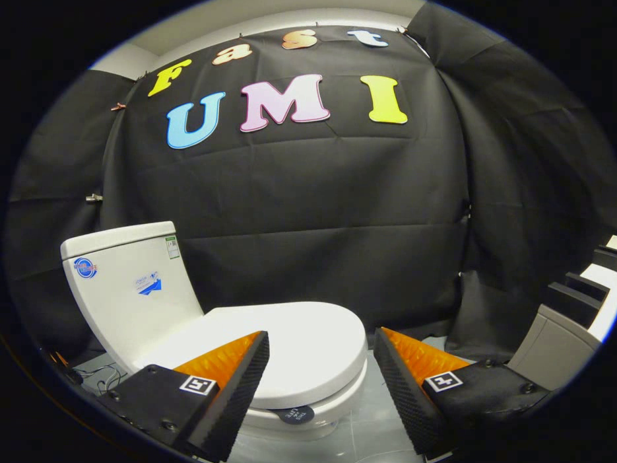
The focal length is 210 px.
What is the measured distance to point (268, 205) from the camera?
785 millimetres

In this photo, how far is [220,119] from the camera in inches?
28.96

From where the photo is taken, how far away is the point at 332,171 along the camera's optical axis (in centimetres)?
74.6

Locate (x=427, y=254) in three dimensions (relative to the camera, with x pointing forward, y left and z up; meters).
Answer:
(0.764, -0.481, -0.106)

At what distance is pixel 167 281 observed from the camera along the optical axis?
0.49 metres

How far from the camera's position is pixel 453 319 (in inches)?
30.46

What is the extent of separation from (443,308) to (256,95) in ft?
4.59

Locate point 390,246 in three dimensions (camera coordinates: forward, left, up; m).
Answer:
(0.771, -0.315, -0.063)

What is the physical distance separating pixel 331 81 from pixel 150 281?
3.422ft

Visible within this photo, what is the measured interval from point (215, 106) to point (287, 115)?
0.36 meters

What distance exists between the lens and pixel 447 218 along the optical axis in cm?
73.4

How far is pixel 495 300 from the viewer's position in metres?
0.56

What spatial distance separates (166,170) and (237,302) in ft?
2.53

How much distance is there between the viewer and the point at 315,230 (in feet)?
2.58

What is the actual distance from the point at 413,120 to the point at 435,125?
0.11 m

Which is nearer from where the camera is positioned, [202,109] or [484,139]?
[484,139]

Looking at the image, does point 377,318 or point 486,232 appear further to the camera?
point 377,318

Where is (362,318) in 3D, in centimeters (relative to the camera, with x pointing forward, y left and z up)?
(83.0, -23.0, -43.0)

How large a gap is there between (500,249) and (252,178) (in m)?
1.03

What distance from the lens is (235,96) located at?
0.71m
